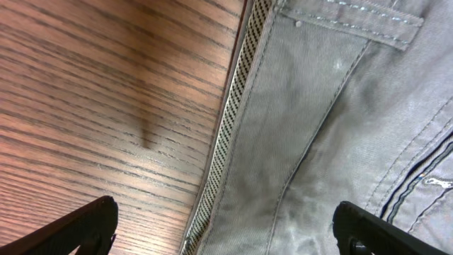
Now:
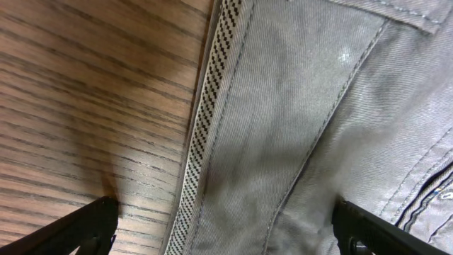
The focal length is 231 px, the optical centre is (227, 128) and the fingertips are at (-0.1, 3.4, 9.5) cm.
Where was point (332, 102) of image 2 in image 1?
[329, 99]
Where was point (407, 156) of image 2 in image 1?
[393, 145]
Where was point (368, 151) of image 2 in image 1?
[360, 140]
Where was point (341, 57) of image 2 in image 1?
[336, 66]
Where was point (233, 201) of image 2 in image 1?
[251, 174]
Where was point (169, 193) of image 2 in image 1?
[200, 169]
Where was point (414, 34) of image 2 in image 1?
[390, 50]
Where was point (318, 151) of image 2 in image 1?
[318, 137]
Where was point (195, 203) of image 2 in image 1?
[222, 173]
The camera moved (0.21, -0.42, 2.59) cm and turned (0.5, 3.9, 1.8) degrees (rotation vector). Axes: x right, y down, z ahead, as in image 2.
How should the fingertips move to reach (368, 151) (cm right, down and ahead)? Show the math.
Same point in image 1: (360, 140)
Lens distortion: small
Without the rotation = (360, 140) rotated by (-0.5, -3.9, -1.8) degrees = (340, 138)
Shift in x = 340 - 368 = -28 px
Pixels from centre = 340 - 227 = 113 px
Depth = (focal length * move right - pixels from centre * move ahead) / shift = (231 * 0.21 - 113 * 2.59) / (-28) = (48.51 - 292.67) / (-28) = -244.16 / (-28) = 8.7 cm
Right of the camera = (x - centre x) * depth / focal length = (368 - 227) * 8.7 / 231 = 5.3 cm
Down from the camera = (y - centre y) * depth / focal length = (151 - 128) * 8.7 / 231 = 0.9 cm
From the fingertips = (right, down, depth) - fingertips = (5.3, 0.9, 8.7) - (-0.1, 3.4, 9.5) = (5.4, -2.5, -0.8) cm
Between the fingers? no
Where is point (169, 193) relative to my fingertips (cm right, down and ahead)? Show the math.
Same point in image 1: (200, 169)
Lens distortion: small
Without the rotation = (200, 169) rotated by (-0.5, -3.9, -1.8) degrees = (185, 173)
Shift in y = 173 - 193 = -20 px
Pixels from centre = 173 - 128 = 45 px
Depth = (focal length * move down - pixels from centre * move ahead) / shift = (231 * (-0.42) - 45 * 2.59) / (-20) = (-97.02 - 116.55) / (-20) = -213.57 / (-20) = 10.7 cm
Right of the camera = (x - centre x) * depth / focal length = (169 - 227) * 10.7 / 231 = -2.7 cm
Down from the camera = (y - centre y) * depth / focal length = (193 - 128) * 10.7 / 231 = 3.0 cm
From the fingertips = (right, down, depth) - fingertips = (-2.7, 3.0, 10.7) - (-0.1, 3.4, 9.5) = (-2.6, -0.4, 1.2) cm
Between the fingers? maybe
